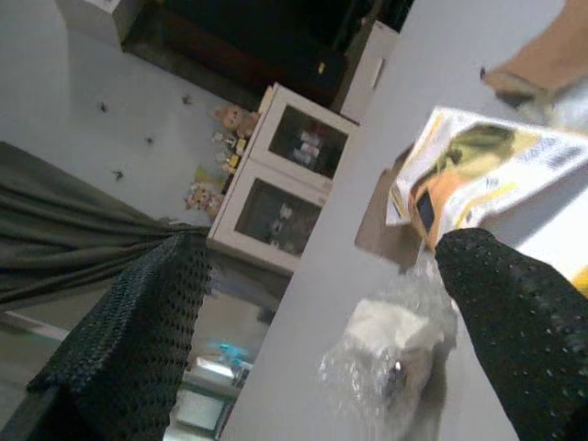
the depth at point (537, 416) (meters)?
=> Estimated at 0.063 meters.
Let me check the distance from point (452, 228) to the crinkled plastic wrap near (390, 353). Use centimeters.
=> About 10.4 centimeters.
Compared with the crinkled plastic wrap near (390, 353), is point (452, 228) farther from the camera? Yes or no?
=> No
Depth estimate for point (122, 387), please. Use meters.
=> I'd say 0.061 meters.
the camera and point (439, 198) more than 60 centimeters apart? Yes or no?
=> No
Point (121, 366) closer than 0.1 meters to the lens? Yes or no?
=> Yes
